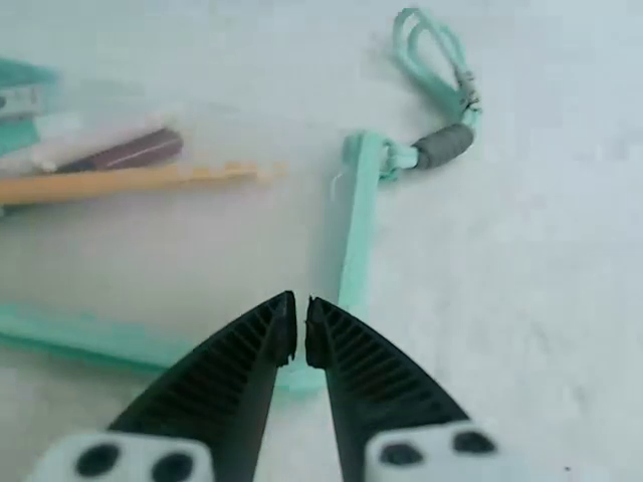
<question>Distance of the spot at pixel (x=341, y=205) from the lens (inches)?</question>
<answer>~8.7 inches</answer>
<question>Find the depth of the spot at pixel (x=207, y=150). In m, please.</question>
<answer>~0.226 metres</answer>
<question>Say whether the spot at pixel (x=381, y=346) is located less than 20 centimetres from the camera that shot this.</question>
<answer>Yes</answer>
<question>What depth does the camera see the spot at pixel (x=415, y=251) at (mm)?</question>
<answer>~213 millimetres</answer>
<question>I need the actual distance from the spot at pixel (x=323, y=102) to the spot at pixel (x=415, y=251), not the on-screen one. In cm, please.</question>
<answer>~10.2 centimetres</answer>
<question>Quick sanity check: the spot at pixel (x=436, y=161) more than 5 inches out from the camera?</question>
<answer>Yes</answer>
